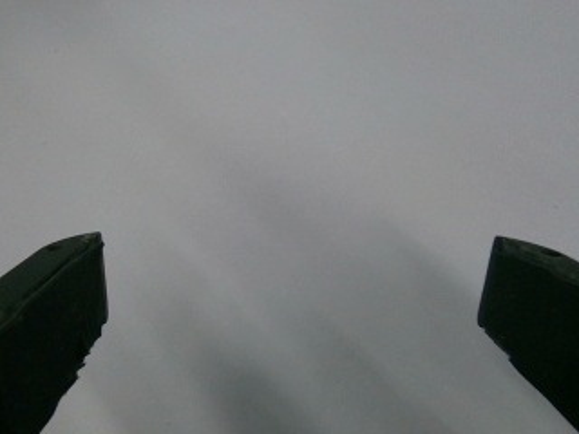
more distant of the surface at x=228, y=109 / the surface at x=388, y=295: The surface at x=228, y=109
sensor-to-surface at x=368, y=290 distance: 146 mm
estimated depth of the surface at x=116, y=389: 123 mm
